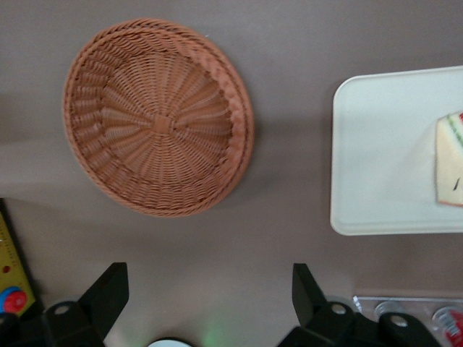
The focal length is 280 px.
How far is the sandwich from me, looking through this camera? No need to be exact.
43 centimetres
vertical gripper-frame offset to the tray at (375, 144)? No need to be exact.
6 centimetres up
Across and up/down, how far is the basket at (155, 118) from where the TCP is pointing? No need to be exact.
11 centimetres to the left, then 10 centimetres up
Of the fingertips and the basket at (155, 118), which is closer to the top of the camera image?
the basket at (155, 118)
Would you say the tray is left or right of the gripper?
right
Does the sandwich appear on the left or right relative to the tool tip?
right
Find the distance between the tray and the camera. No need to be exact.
44 centimetres
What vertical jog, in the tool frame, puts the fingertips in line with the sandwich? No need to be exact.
3 centimetres up
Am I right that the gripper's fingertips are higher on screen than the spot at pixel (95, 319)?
yes
